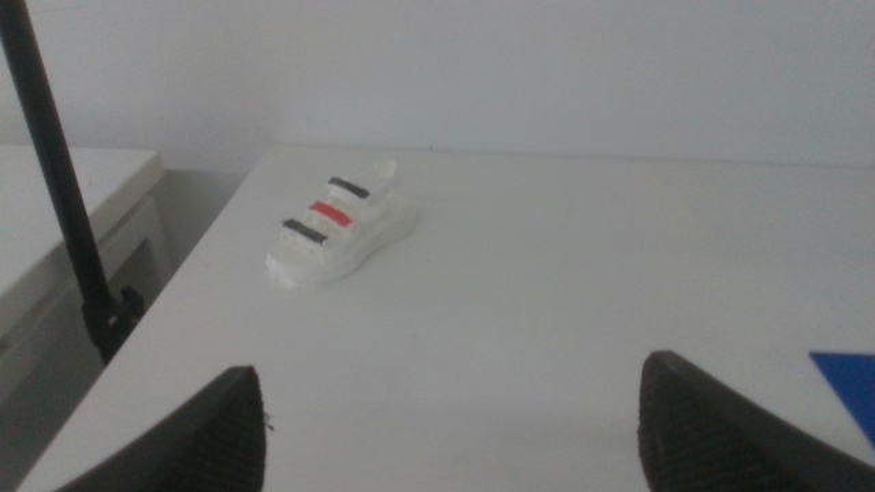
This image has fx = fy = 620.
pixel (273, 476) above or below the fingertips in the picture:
below
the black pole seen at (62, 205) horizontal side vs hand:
left
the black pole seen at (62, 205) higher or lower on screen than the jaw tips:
higher
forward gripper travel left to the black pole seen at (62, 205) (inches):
12.4
